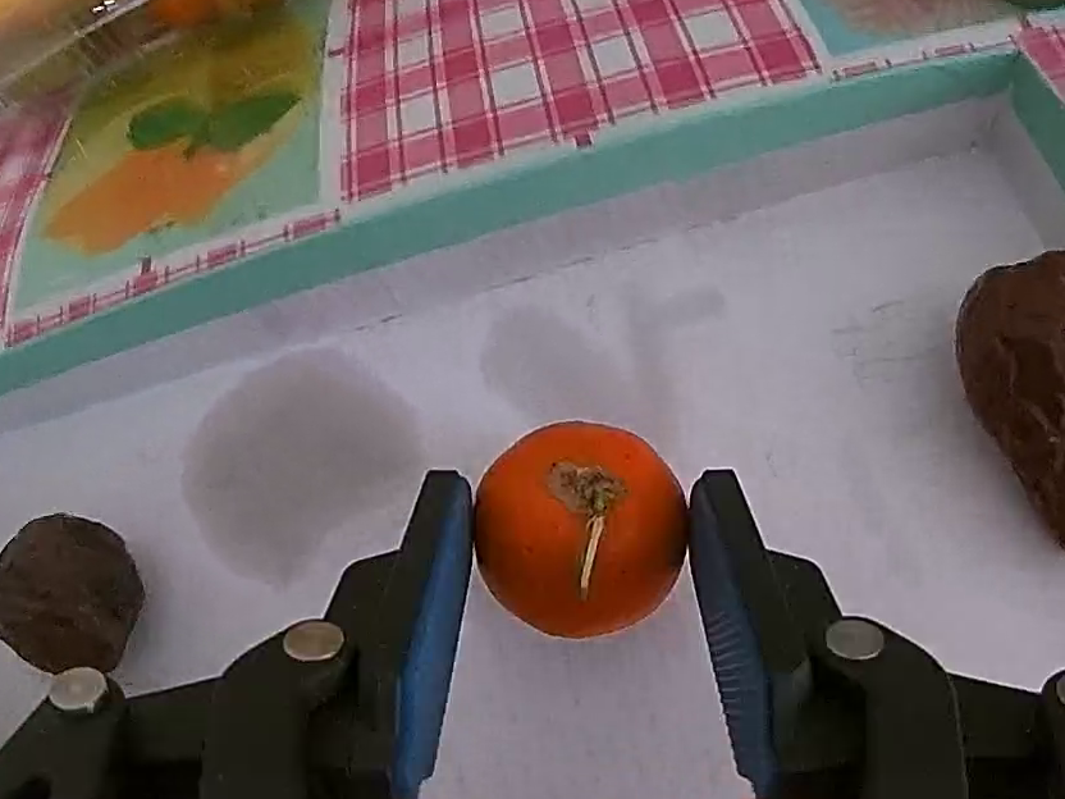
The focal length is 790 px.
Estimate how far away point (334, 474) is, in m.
0.160
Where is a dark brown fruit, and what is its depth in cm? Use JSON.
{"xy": [1041, 351], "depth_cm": 11.5}
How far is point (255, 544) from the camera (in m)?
0.155
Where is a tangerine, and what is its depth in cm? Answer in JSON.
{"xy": [579, 507], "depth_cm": 11.8}
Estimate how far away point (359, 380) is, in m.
0.169
